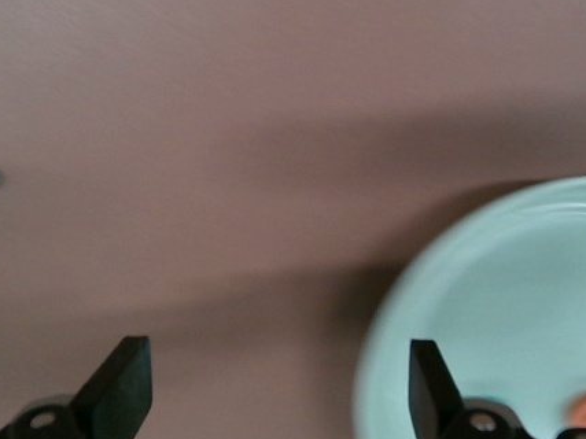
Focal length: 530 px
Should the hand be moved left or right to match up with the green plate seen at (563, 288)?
Right, as far as I can tell.
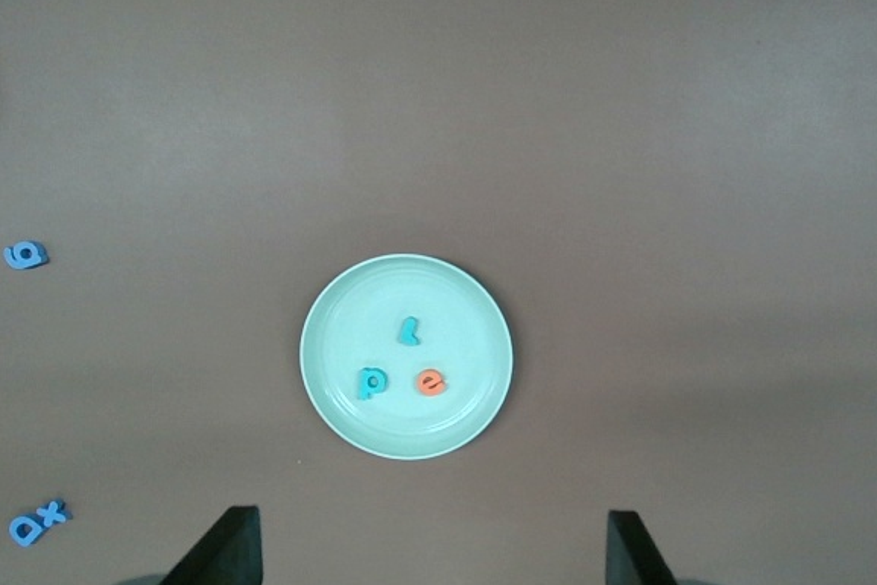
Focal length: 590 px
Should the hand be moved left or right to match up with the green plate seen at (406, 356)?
Left, as far as I can tell.
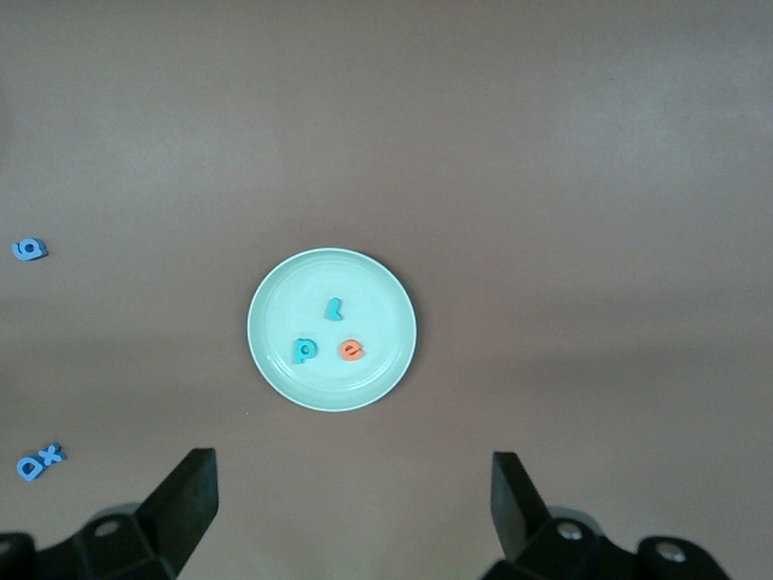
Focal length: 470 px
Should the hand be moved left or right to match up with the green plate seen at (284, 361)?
Left, as far as I can tell.
